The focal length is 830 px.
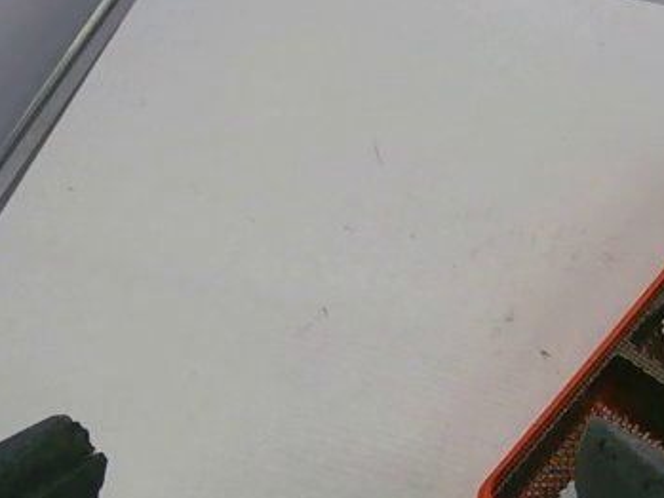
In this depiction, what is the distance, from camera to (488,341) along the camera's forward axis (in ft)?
1.38

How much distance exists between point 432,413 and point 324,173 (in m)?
0.17

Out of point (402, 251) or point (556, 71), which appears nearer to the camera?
point (402, 251)

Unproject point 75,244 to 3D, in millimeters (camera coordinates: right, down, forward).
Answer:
(-141, -2, 460)

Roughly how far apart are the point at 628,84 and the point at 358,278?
233mm

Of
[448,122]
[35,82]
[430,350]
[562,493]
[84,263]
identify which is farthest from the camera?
[35,82]

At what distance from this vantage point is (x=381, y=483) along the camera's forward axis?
14.67 inches

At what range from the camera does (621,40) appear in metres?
0.56

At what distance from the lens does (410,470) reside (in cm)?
37.7

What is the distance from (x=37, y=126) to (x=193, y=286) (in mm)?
172

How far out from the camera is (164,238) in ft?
1.52

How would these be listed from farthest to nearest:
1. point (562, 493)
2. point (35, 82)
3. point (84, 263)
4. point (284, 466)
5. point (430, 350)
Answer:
point (35, 82) > point (84, 263) > point (430, 350) > point (284, 466) > point (562, 493)

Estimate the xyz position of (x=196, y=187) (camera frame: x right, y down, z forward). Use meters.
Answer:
(-0.077, -0.034, 0.484)

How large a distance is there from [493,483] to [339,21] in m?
0.36

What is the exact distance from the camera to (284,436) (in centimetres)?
38.9

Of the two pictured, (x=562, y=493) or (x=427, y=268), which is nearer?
(x=562, y=493)

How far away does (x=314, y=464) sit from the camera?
37.9 cm

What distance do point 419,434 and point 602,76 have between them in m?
0.28

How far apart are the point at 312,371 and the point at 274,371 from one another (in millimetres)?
19

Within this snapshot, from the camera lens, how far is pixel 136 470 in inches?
14.92

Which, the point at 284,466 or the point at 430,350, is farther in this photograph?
the point at 430,350

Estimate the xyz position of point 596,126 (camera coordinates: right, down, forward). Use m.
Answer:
(0.163, -0.075, 0.512)

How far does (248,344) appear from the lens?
42.0cm
